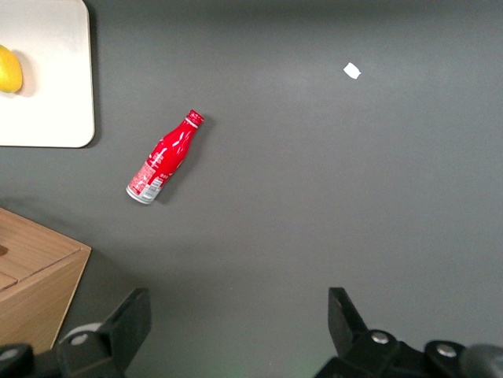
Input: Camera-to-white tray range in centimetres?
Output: 53.5 cm.
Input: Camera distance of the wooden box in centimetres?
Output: 46.8 cm.
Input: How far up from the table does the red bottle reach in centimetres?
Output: 5.4 cm.
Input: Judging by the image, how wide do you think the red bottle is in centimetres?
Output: 5.0 cm.
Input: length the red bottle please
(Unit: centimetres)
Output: 18.2 cm.
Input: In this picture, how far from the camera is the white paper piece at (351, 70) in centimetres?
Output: 54.3 cm.
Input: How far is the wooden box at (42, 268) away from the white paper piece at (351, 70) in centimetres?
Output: 61.4 cm.
